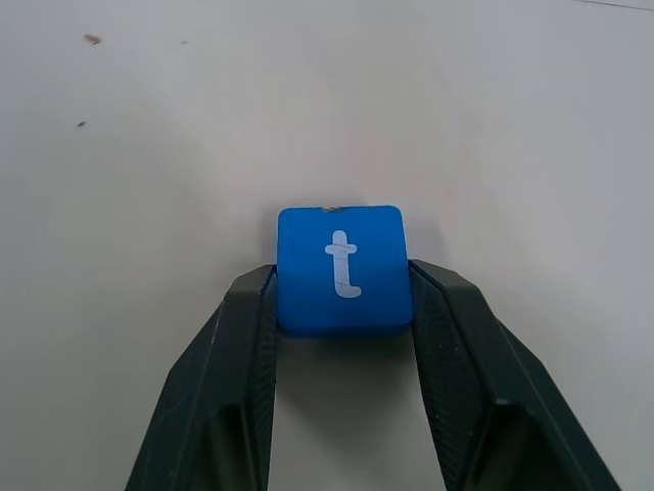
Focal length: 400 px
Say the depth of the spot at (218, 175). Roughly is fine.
0.12 m
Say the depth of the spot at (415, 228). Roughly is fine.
0.11 m
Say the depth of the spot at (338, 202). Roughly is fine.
0.12 m
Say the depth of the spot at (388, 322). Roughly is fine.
0.09 m
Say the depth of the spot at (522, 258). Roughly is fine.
0.11 m
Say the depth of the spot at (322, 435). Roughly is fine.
0.09 m
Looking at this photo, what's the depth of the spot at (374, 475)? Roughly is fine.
0.08 m
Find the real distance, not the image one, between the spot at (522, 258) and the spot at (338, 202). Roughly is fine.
0.05 m
